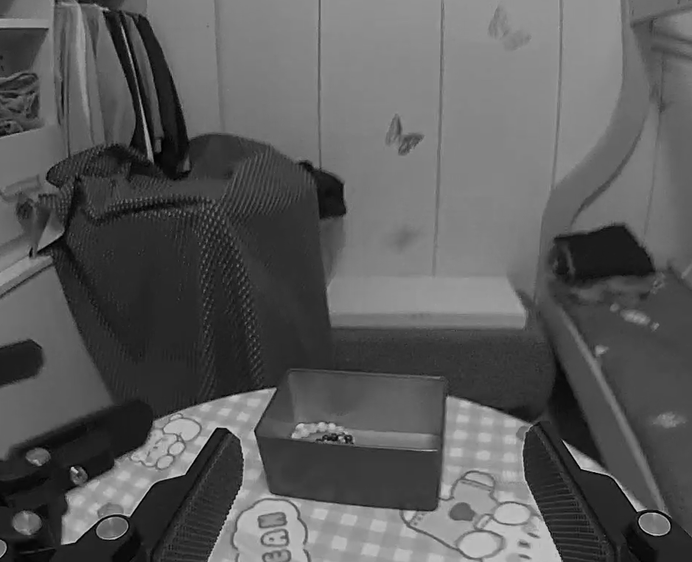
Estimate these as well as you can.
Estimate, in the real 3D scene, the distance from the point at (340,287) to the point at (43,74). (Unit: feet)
3.9 ft
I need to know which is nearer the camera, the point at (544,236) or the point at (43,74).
the point at (43,74)
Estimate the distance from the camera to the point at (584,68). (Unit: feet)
4.2 ft
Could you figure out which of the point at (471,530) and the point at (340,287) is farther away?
the point at (340,287)
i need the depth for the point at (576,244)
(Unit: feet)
4.4 ft
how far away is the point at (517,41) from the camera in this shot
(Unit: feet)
4.3 ft
